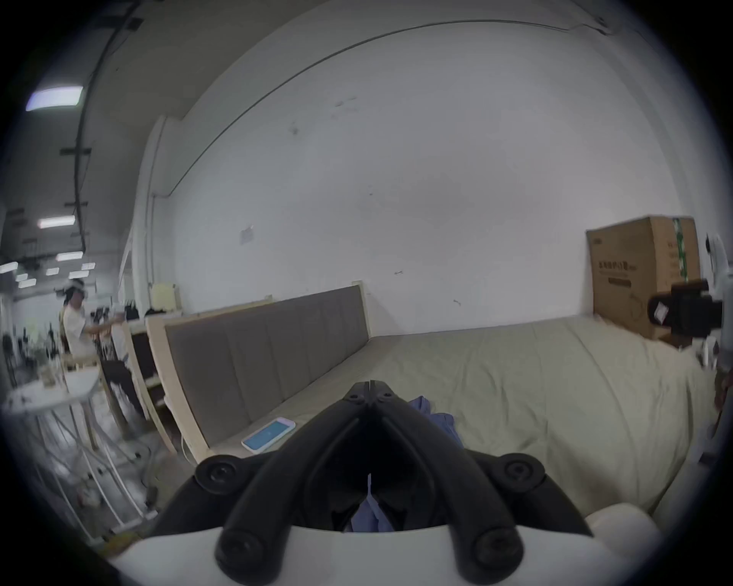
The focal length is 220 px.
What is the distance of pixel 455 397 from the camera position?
55.0 cm

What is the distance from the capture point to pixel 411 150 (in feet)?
3.909

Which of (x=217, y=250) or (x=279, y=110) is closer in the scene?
(x=279, y=110)

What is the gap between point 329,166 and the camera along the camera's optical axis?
4.699ft

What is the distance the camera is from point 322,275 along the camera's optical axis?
155.9 centimetres

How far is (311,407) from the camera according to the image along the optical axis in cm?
62.5

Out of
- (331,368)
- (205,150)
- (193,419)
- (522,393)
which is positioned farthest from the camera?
(205,150)

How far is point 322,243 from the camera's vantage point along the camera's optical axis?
5.029 ft

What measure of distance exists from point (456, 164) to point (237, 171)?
218.9 cm

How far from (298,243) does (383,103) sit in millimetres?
1285

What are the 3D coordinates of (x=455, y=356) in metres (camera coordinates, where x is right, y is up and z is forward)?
(0.374, -0.263, 0.845)

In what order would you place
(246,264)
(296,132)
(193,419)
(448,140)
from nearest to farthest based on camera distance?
(193,419) → (448,140) → (296,132) → (246,264)

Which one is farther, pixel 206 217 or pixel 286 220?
pixel 206 217

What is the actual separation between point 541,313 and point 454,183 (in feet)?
3.052

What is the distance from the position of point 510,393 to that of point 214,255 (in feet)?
9.464

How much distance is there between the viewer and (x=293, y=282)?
167.7cm

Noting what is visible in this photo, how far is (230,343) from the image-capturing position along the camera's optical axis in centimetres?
53.1

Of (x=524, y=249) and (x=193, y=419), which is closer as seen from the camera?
(x=193, y=419)

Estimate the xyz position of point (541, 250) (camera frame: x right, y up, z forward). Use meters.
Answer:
(1.007, 0.249, 0.974)

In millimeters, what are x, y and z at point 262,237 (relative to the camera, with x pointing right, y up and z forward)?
(-934, 504, 1769)

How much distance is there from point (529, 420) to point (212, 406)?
79.2 centimetres

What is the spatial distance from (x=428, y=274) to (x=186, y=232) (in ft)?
11.453

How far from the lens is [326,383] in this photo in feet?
2.611
